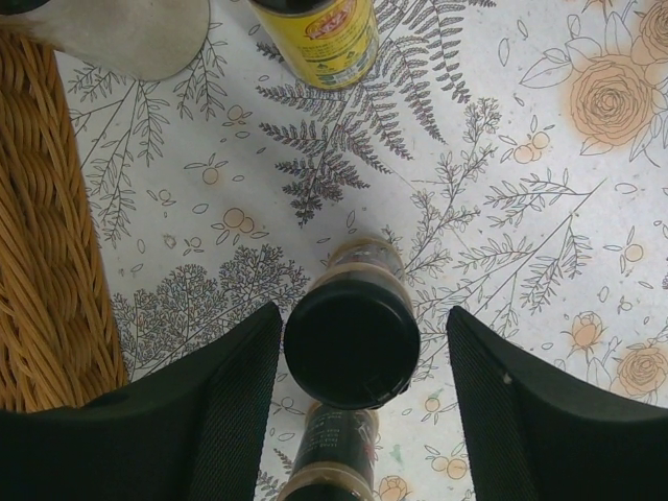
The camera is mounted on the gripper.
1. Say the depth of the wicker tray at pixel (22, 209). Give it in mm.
201 millimeters.
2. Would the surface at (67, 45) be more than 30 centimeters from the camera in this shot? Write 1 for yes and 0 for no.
0
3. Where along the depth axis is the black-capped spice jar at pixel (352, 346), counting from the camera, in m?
0.13 meters.
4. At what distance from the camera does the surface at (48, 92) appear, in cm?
22 centimeters.
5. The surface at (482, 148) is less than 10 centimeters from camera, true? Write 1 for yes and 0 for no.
0
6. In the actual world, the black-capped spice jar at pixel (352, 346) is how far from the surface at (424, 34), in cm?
16 centimeters.
